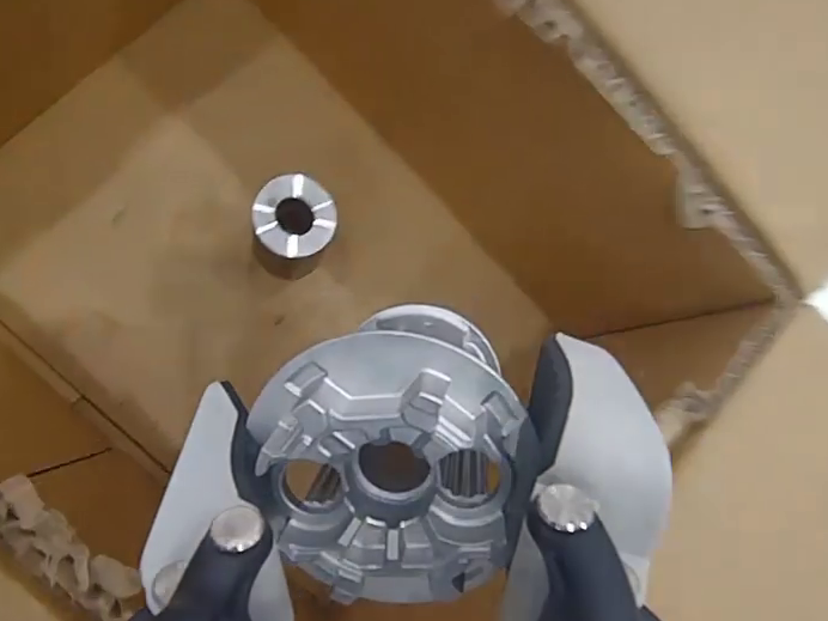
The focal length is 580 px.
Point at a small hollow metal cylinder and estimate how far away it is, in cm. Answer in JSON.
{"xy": [292, 211], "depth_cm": 27.7}
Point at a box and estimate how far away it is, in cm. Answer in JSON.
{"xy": [606, 61], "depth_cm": 19.5}
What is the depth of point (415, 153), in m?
0.320
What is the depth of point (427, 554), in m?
0.112
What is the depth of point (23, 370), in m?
0.269
